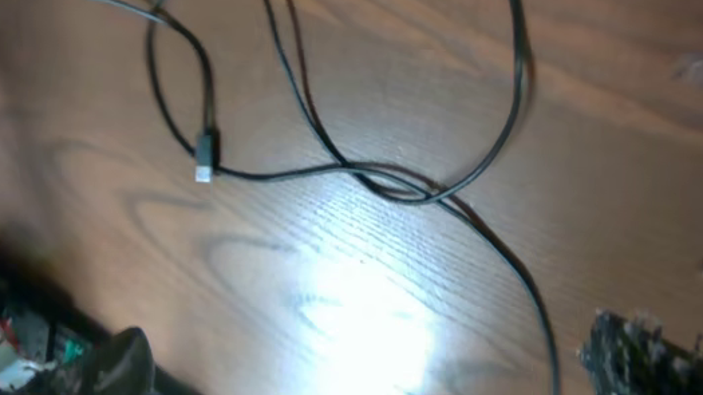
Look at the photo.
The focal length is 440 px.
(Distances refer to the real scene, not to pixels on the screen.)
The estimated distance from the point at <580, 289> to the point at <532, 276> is 0.031 meters.
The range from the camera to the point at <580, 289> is 0.286 meters.
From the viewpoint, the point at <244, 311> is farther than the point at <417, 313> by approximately 0.065 meters.
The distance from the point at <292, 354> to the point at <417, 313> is 0.127 meters.
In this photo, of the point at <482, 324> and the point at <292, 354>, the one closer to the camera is the point at <482, 324>.
